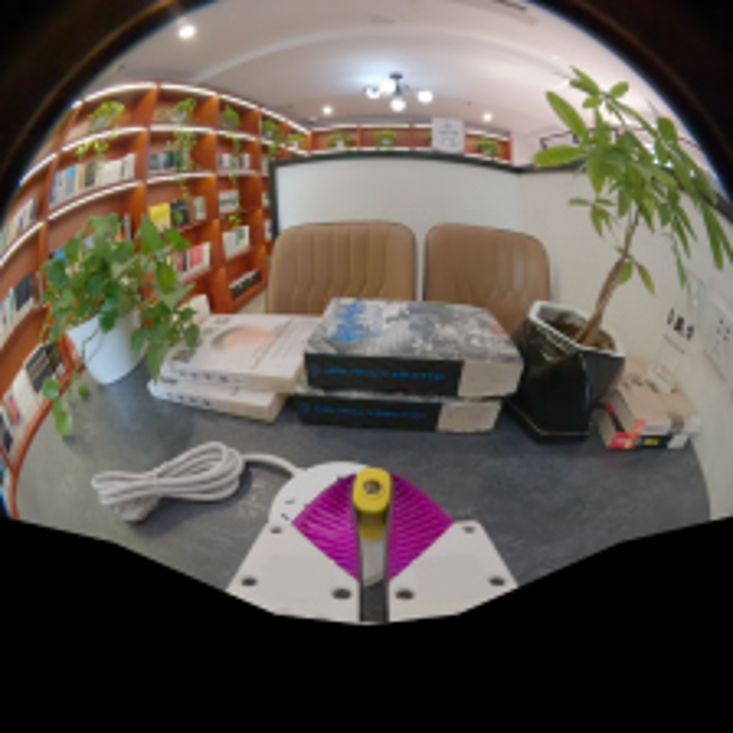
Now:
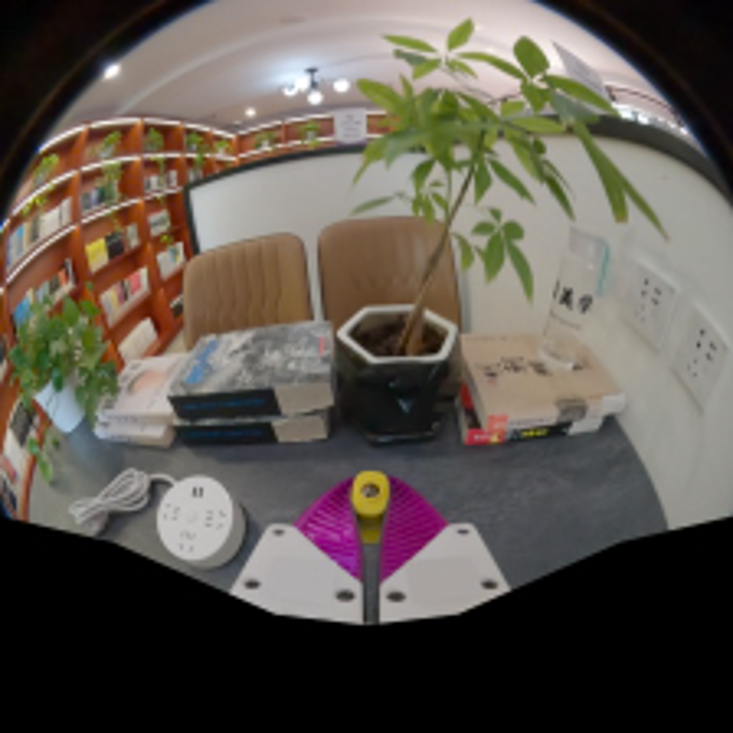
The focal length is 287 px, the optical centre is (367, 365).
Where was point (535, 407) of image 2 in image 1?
[657, 416]
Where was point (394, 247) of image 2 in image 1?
[497, 258]
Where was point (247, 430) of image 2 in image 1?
[404, 410]
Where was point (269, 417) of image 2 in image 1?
[442, 397]
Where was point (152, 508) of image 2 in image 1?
[239, 500]
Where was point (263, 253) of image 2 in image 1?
[370, 238]
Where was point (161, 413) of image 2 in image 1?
[274, 377]
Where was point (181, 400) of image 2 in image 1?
[324, 361]
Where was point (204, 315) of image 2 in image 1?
[292, 291]
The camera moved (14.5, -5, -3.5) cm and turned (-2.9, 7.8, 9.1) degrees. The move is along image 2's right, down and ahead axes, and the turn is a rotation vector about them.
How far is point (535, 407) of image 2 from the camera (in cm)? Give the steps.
Same point in image 1: (657, 416)
Lens distortion: too large to triangulate
Depth by eye ≈ 27.7 cm
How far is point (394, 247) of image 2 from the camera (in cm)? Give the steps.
Same point in image 1: (497, 258)
Lens distortion: too large to triangulate
Depth by eye ≈ 80.3 cm
